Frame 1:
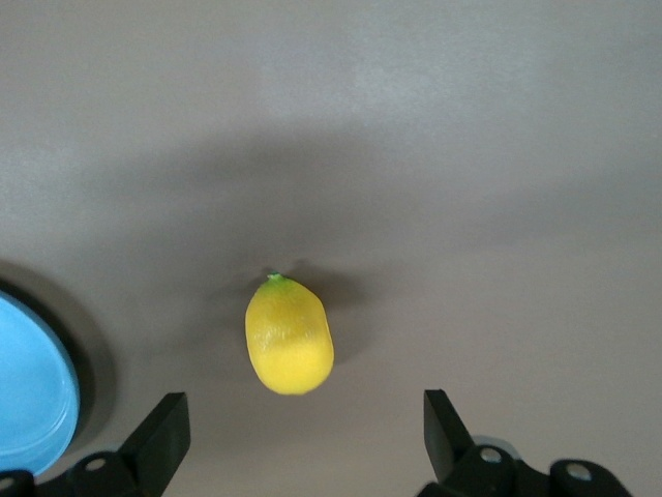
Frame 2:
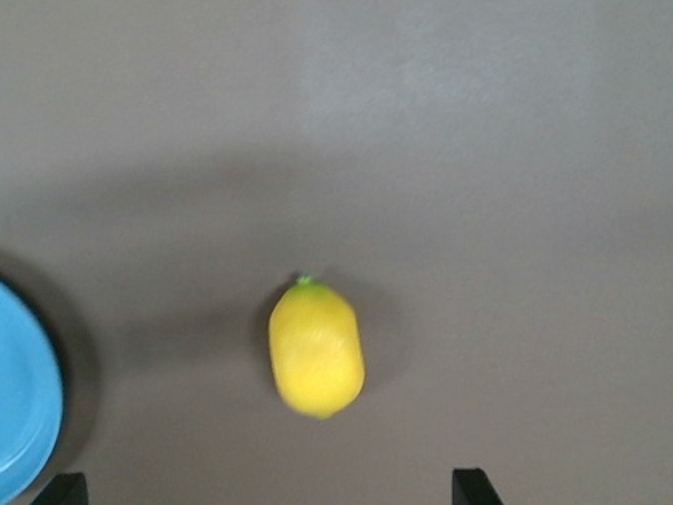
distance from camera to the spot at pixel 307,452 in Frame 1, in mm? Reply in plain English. The z-distance from the camera to the spot at pixel 307,452 in Frame 1 is 365 mm.
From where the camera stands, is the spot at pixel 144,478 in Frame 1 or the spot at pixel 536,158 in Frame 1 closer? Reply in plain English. Of the spot at pixel 144,478 in Frame 1 and the spot at pixel 536,158 in Frame 1, nearest the camera position is the spot at pixel 144,478 in Frame 1.
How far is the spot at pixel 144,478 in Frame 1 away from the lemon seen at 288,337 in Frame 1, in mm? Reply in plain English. The spot at pixel 144,478 in Frame 1 and the lemon seen at 288,337 in Frame 1 sit about 154 mm from each other.
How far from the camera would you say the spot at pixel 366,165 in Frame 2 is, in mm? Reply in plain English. From the lens, the spot at pixel 366,165 in Frame 2 is about 416 mm away.
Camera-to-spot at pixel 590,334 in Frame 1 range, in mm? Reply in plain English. The spot at pixel 590,334 in Frame 1 has a depth from the camera of 330 mm.
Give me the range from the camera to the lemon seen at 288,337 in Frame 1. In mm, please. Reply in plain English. The distance between the lens and the lemon seen at 288,337 in Frame 1 is 266 mm.
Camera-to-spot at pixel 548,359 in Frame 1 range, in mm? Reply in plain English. The z-distance from the camera to the spot at pixel 548,359 in Frame 1 is 337 mm.
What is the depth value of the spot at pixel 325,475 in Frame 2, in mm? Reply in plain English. The distance between the lens and the spot at pixel 325,475 in Frame 2 is 459 mm.
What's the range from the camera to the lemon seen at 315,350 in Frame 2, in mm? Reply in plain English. Measured from the camera, the lemon seen at 315,350 in Frame 2 is 379 mm away.
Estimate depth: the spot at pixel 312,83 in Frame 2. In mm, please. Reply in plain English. The depth of the spot at pixel 312,83 in Frame 2 is 405 mm.
